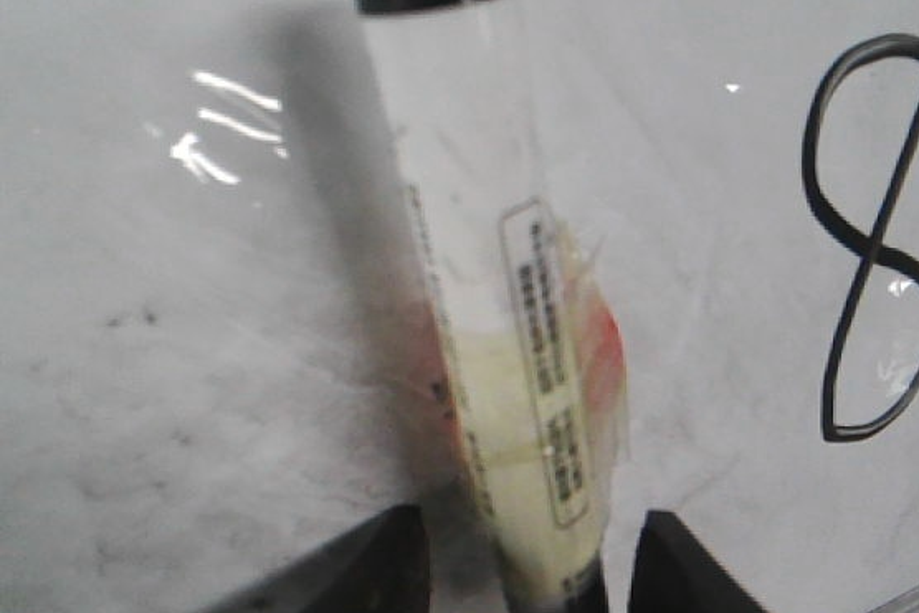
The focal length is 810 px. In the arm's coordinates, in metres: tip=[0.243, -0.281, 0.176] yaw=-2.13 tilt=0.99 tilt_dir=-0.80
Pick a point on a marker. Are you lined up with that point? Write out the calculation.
Marker: at (496, 301)
Where the gripper would land if lowered vertically: (527, 565)
Error right in the picture ≈ -0.019 m
Error up in the picture ≈ 0.015 m
Picture right, in the arm's axes = (cos(yaw), sin(yaw)) = (cos(-2.13), sin(-2.13)) = (-0.531, -0.848)
Picture up, in the arm's axes = (-sin(yaw), cos(yaw)) = (0.848, -0.531)
Move = error right * picture right + error up * picture up = -0.019 * (-0.531, -0.848) + 0.015 * (0.848, -0.531) = (0.023, 0.008) m
Target = tip + move = (0.243, -0.281) + (0.023, 0.008) = (0.266, -0.273) m
Distance to move = sqrt(0.023^2 + 0.008^2) = 0.024 m
Lined up (within 0.02 m)? 0.024 >= 0.02, so no
